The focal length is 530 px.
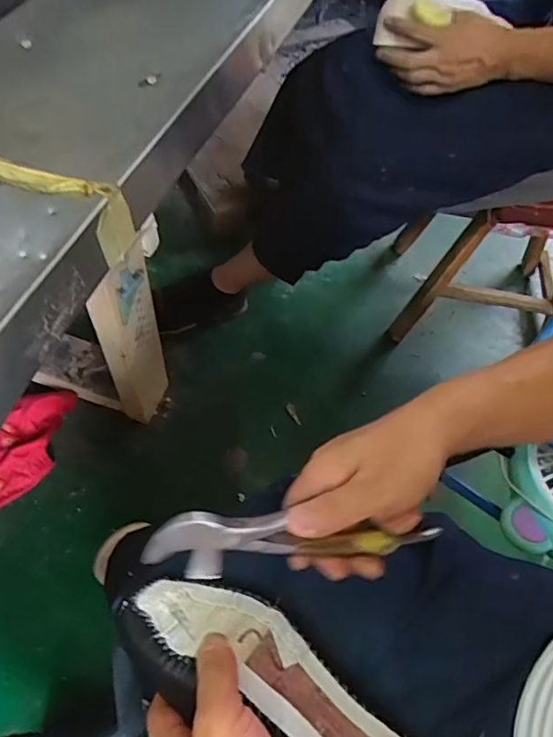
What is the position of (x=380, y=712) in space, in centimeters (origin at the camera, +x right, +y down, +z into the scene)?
(7.0, 23.3, 36.0)

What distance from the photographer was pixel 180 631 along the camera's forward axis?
358 mm

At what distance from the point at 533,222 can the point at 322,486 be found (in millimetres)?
745

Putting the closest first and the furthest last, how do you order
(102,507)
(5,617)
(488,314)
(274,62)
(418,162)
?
(418,162) < (5,617) < (102,507) < (488,314) < (274,62)

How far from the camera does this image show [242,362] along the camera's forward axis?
3.721 feet

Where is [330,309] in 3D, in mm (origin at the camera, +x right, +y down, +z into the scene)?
(127, -139, 1252)

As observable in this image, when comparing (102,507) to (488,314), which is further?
(488,314)

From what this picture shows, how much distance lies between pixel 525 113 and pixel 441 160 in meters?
0.126

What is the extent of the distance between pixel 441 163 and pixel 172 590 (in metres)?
0.686

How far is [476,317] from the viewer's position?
4.143 feet

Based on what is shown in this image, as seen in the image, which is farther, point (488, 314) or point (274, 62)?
point (274, 62)

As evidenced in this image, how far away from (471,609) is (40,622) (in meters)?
0.739

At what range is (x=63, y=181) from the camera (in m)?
0.399

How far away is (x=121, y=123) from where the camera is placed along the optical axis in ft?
1.562

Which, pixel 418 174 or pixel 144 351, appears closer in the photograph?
pixel 418 174

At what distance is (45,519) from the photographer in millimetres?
938

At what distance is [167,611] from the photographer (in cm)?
37.0

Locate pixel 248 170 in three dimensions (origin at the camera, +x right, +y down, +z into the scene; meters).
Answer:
(-0.060, -0.427, 1.140)

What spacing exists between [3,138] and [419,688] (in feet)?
1.717

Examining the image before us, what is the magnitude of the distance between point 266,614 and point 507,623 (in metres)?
0.171

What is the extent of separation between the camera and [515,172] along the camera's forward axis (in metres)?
0.778

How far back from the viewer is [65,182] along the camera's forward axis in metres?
0.398

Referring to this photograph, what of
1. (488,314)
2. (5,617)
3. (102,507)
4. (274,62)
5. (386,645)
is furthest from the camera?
(274,62)
